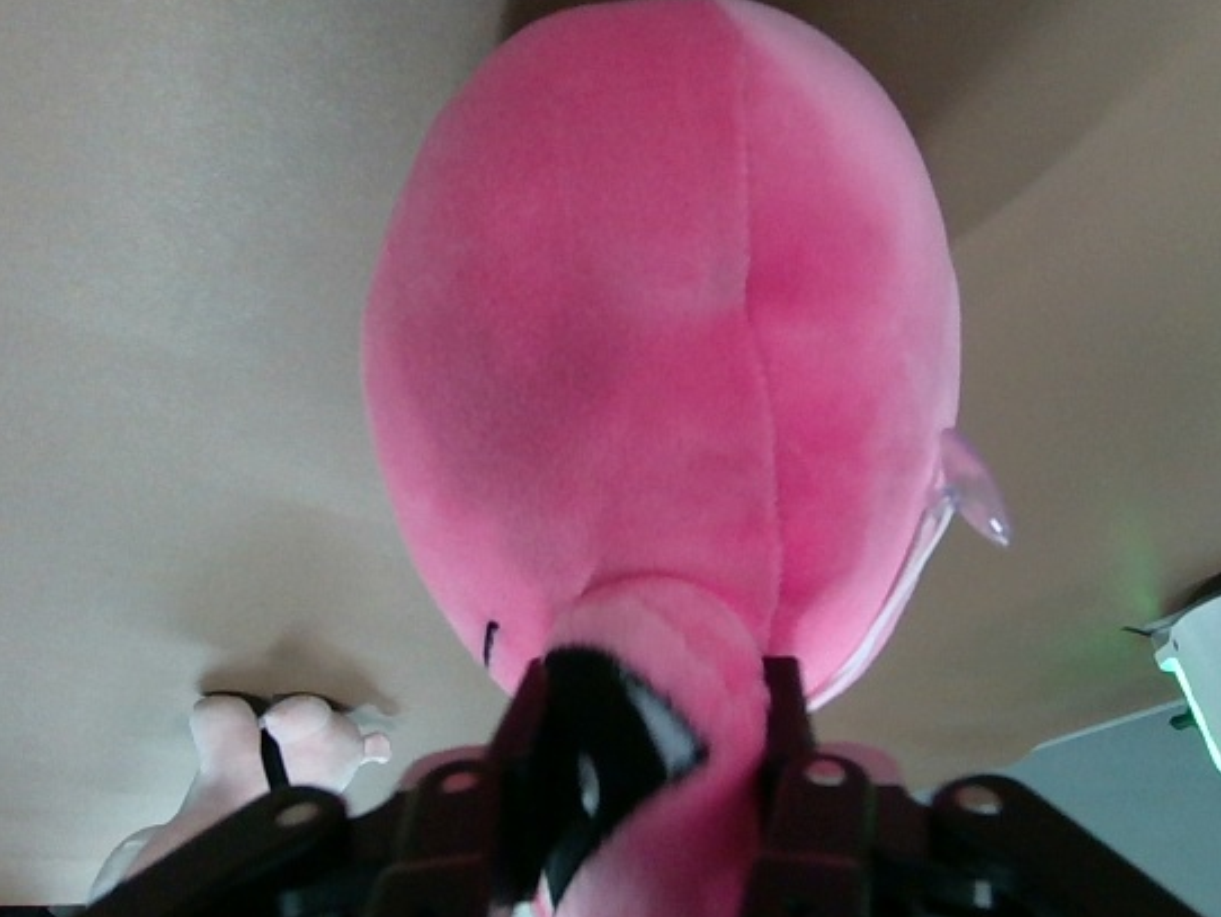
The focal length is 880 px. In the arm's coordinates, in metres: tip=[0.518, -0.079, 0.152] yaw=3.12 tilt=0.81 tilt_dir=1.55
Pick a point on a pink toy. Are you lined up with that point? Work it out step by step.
Pink toy: at (663, 307)
Going straight down, the gripper lands at: (674, 164)
Offset right in the image: about 0.003 m
Offset up in the image: about 0.061 m (measured in the arm's xy plane; from this camera angle, the point appears below the landing spot)
Image right, in the arm's axes = (cos(yaw), sin(yaw)) = (cos(3.12), sin(3.12)) = (-1.000, 0.022)
Image up, in the arm's axes = (-sin(yaw), cos(yaw)) = (-0.022, -1.000)
Move = offset right * image right + offset up * image up = 0.003 * (-1.000, 0.022) + 0.061 * (-0.022, -1.000) = (-0.004, -0.061) m
New position = tip + move = (0.518, -0.079) + (-0.004, -0.061) = (0.514, -0.140) m
Distance to move = sqrt((-0.004)^2 + (-0.061)^2) = 0.061 m
Lined up (within 0.02 m)? 0.061 >= 0.02, so no
